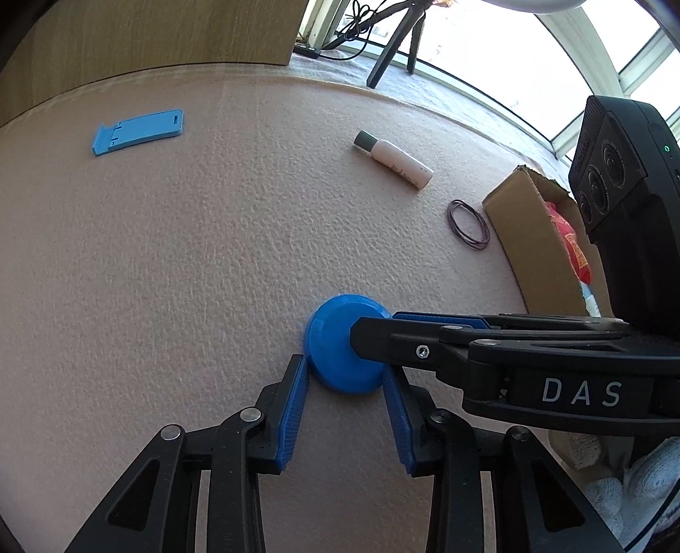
Pixel x=252, y=389 sits 11.5cm from the camera.
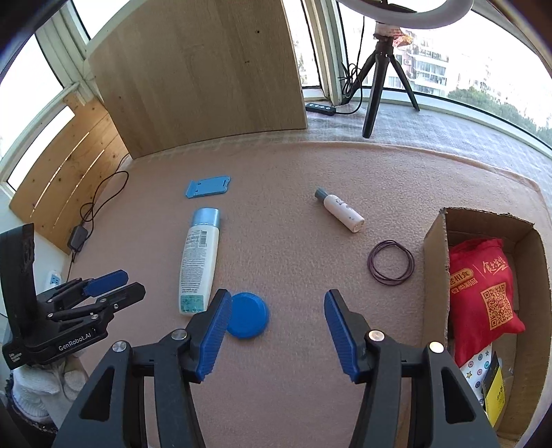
Pixel x=409, y=165 sits 26.2cm from the camera.
